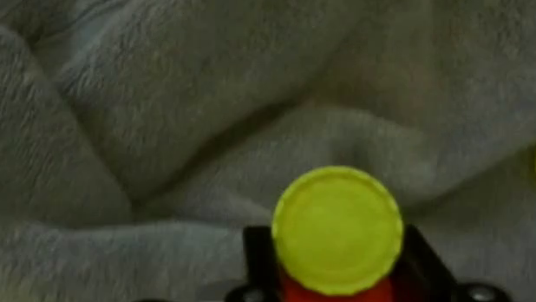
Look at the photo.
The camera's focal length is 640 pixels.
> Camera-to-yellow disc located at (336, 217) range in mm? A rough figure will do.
162
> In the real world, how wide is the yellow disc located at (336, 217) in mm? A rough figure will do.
33
